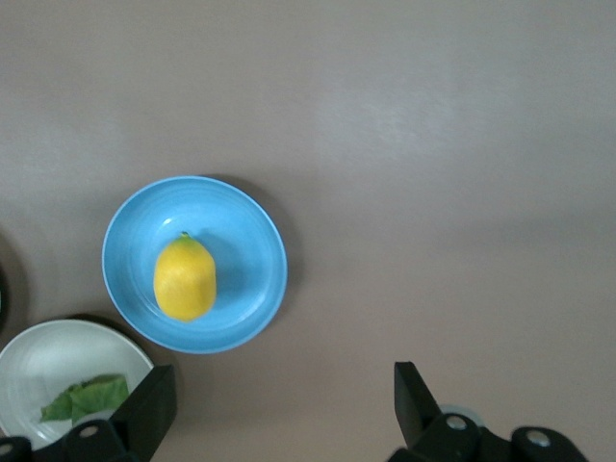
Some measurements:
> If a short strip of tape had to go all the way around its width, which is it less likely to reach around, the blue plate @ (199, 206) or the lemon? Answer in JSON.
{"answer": "the blue plate"}
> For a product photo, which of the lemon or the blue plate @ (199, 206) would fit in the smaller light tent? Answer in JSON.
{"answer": "the lemon"}
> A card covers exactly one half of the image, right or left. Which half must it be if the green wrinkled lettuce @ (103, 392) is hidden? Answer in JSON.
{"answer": "left"}
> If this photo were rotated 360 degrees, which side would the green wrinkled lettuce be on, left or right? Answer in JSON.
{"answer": "left"}
